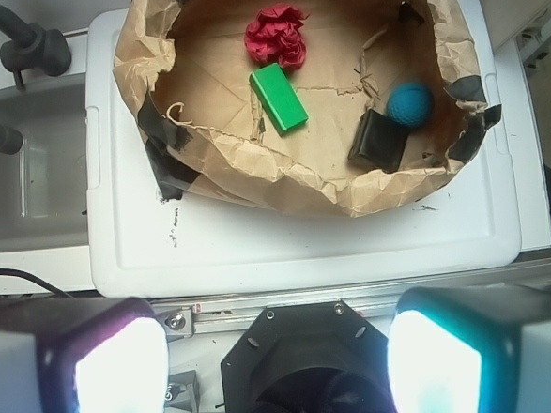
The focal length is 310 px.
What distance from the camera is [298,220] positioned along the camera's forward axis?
30.4 cm

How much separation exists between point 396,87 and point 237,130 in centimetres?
15.9

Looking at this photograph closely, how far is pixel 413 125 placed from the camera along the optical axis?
28.7cm

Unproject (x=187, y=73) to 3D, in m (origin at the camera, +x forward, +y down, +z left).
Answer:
(0.313, -0.137, 0.091)

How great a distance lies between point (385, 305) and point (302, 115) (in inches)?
7.89

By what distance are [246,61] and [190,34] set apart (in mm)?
67

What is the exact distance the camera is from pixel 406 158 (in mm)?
293

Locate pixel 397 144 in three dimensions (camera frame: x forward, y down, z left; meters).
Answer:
(0.289, -0.058, -0.114)

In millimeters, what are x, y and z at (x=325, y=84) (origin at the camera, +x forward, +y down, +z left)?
(307, -121, -50)

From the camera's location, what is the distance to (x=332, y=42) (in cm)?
31.0

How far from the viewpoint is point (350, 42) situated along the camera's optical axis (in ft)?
1.01

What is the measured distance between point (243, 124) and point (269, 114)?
0.03m

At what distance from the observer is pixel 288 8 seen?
282 mm

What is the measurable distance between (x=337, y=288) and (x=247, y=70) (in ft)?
0.78

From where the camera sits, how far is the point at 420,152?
28.9cm

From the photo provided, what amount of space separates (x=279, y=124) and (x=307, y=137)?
0.102ft

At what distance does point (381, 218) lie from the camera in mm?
307

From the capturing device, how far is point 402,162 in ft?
0.96
